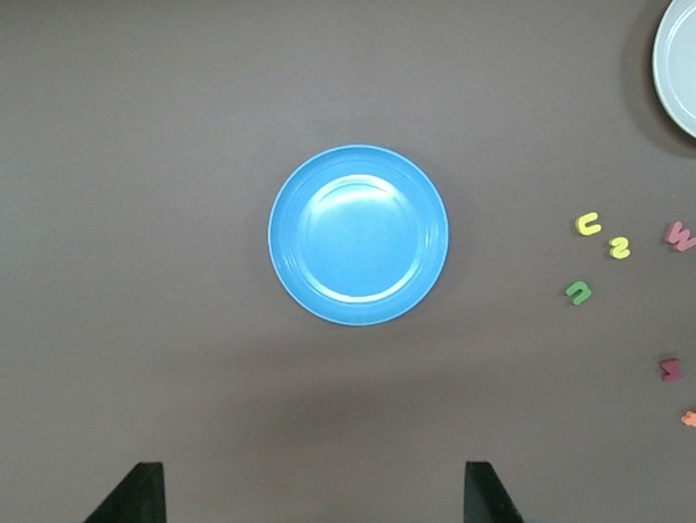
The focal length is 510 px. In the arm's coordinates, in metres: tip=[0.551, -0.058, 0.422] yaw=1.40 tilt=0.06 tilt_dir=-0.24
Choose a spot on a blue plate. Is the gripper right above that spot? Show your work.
Blue plate: pixel (357, 225)
Spot straight below the gripper: (340, 281)
Gap right in the picture ≈ 0.021 m
Gap up in the picture ≈ 0.063 m
Picture right, in the arm's axes = (cos(yaw), sin(yaw)) = (cos(1.40), sin(1.40)) = (0.170, 0.985)
Picture up, in the arm's axes = (-sin(yaw), cos(yaw)) = (-0.985, 0.170)
Move = gap right × picture right + gap up × picture up = 0.021 × (0.170, 0.985) + 0.063 × (-0.985, 0.170) = (-0.058, 0.031) m
Goal = tip + move = (0.551, -0.058) + (-0.058, 0.031) = (0.493, -0.027) m
Distance to move = √((-0.058)² + 0.031²) = 0.066 m
Lined up (within 0.02 m)? 0.066 ≥ 0.02, so no
